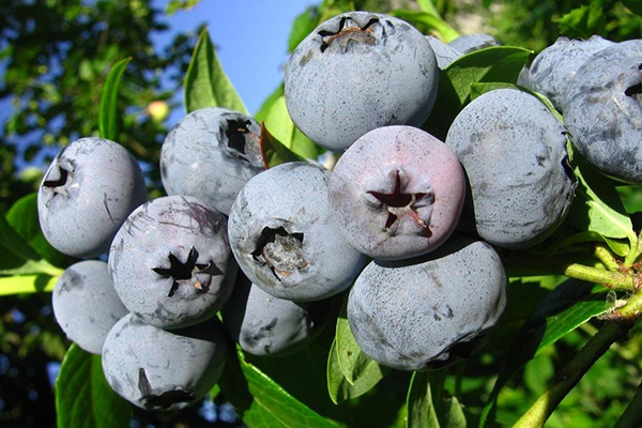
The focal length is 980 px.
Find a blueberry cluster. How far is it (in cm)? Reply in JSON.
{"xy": [330, 213], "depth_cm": 10.8}
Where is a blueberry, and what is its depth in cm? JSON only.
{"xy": [427, 304], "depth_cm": 10.4}
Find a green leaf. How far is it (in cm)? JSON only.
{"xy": [470, 75], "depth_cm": 11.4}
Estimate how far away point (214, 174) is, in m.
0.123
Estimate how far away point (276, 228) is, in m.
0.108
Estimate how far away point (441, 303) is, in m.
0.103
